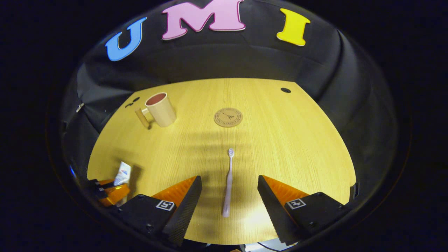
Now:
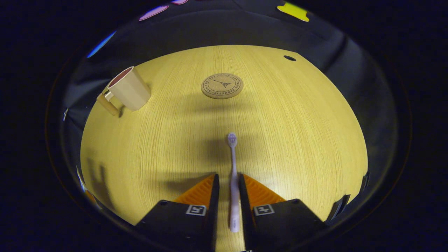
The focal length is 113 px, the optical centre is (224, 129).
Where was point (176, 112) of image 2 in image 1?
[195, 133]
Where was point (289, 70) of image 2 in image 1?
[282, 103]
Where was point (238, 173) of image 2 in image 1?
[232, 173]
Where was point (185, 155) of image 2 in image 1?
[200, 160]
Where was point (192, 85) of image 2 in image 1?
[207, 115]
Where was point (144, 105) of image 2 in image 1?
[170, 124]
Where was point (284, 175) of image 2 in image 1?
hidden
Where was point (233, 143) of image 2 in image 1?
[231, 154]
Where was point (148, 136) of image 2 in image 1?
[174, 146]
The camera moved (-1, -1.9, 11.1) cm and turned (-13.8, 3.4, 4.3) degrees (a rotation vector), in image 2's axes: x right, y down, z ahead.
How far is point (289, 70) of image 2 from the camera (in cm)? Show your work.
In image 1: (282, 103)
Lens distortion: too large to triangulate
Estimated depth ≈ 27.2 cm
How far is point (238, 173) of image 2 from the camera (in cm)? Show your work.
In image 1: (232, 173)
Lens distortion: too large to triangulate
Estimated depth ≈ 15.2 cm
